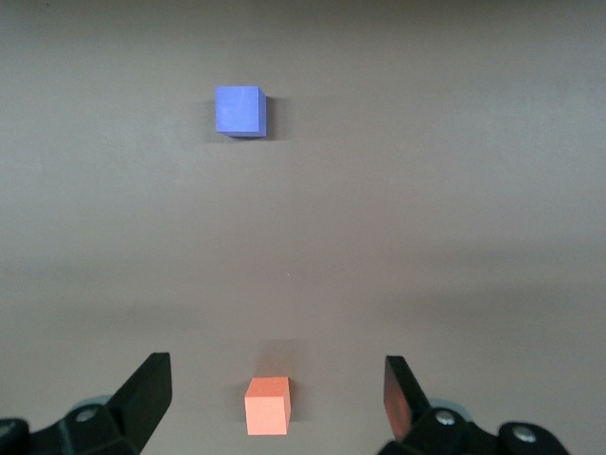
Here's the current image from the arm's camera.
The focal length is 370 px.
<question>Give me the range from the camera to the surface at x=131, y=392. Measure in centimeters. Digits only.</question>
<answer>12.0</answer>
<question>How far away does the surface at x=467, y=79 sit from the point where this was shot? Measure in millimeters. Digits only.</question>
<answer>530</answer>
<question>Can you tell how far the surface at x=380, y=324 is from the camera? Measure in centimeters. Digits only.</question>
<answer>58.9</answer>
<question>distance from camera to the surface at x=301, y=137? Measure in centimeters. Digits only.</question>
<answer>55.7</answer>
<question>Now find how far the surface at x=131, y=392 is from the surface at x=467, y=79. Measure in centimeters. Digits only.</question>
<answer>57.4</answer>
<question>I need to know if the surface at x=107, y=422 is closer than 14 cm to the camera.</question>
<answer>Yes</answer>
